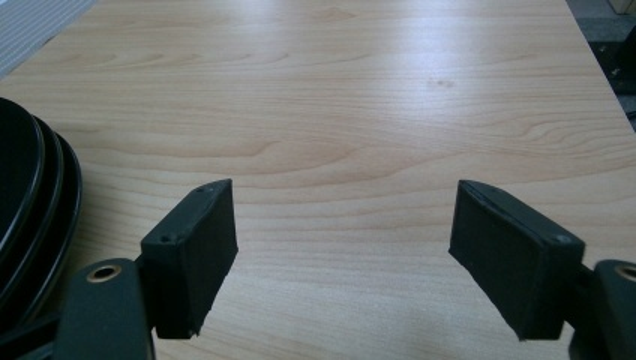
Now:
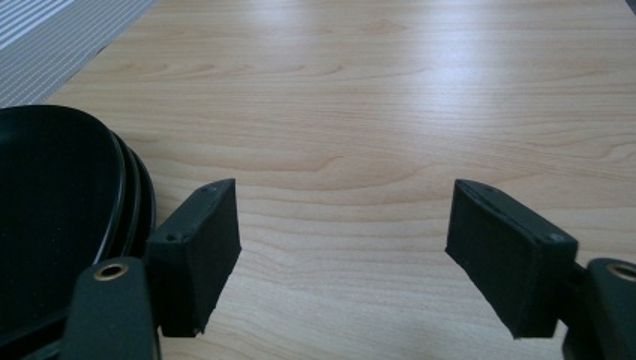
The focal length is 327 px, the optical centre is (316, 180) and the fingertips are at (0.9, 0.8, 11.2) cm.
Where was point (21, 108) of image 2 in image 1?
out of view
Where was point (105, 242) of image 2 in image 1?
[13, 226]
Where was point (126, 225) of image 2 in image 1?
[43, 210]
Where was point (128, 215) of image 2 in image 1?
[45, 201]
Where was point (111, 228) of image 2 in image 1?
[22, 213]
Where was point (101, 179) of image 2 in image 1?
[20, 166]
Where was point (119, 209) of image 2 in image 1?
[33, 194]
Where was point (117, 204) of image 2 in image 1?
[31, 190]
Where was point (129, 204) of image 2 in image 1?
[48, 190]
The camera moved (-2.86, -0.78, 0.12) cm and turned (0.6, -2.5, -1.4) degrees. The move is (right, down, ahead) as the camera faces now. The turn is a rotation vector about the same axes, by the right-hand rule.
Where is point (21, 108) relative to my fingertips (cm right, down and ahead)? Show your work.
In image 1: out of view, so can't triangulate
Depth ≈ 19.7 cm
Right of the camera ≈ -18.0 cm
Down from the camera ≈ -4.4 cm
From the fingertips = (right, down, depth) - fingertips = (-18.0, -4.4, 19.7) - (0.9, 0.8, 11.2) = (-18.9, -5.2, 8.5) cm
Between the fingers? no
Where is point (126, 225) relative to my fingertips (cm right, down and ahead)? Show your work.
In image 1: (43, 210)
Lens distortion: small
Corrected for the turn = (43, 210) rotated by (-0.6, 2.5, 1.4) degrees = (65, 206)
Parallax in x = 65 - 126 = -61 px
Pixels from centre = 65 - 316 = -251 px
Depth = (focal length × move right - pixels from centre × move ahead) / parallax = (327 × (-2.86) - (-251) × 0.12) / (-61) = (-935.22 - (-30.12)) / (-61) = -905.1 / (-61) = 14.8 cm
Right of the camera = (x - centre x) × depth / focal length = (126 - 316) × 14.8 / 327 = -8.6 cm
Down from the camera = (y - centre y) × depth / focal length = (225 - 180) × 14.8 / 327 = 2.0 cm
From the fingertips = (right, down, depth) - fingertips = (-8.6, 2.0, 14.8) - (0.9, 0.8, 11.2) = (-9.5, 1.2, 3.6) cm
Between the fingers? no
